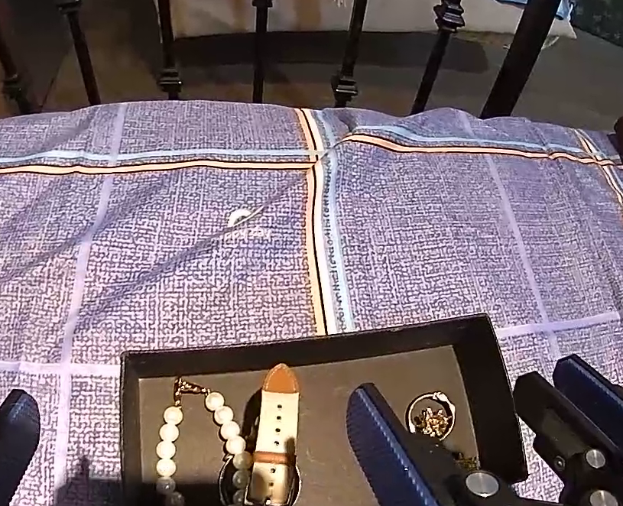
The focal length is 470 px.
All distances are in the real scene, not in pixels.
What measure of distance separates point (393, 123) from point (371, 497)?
0.268 m

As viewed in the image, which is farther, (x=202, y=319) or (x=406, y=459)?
(x=202, y=319)

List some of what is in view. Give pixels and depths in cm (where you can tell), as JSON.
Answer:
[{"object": "pearl bracelet", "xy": [196, 457]}, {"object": "pale strap", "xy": [272, 438], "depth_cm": 18.3}, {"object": "purple checked bed cover", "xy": [58, 247], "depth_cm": 26.7}, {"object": "shallow box", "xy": [318, 342], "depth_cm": 23.3}]

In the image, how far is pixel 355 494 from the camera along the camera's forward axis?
0.748 ft

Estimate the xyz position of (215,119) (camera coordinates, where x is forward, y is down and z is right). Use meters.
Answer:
(0.365, -0.109, -0.075)

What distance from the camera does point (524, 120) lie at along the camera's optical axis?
0.429m

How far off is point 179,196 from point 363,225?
126 mm

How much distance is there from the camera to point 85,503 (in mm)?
192

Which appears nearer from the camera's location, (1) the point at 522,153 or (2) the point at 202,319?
(2) the point at 202,319

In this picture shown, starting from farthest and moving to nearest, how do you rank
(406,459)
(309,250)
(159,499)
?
(309,250) > (159,499) > (406,459)

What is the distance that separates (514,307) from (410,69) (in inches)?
46.59

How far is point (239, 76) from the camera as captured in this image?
1.175 meters

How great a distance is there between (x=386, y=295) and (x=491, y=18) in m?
0.959

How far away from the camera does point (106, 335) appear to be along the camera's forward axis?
0.243m

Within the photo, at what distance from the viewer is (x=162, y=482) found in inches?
8.21

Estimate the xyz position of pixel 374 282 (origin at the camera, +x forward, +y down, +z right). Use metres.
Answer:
(0.301, 0.019, 0.041)

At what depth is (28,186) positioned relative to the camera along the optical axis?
28.7 cm

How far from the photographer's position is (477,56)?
1447 mm
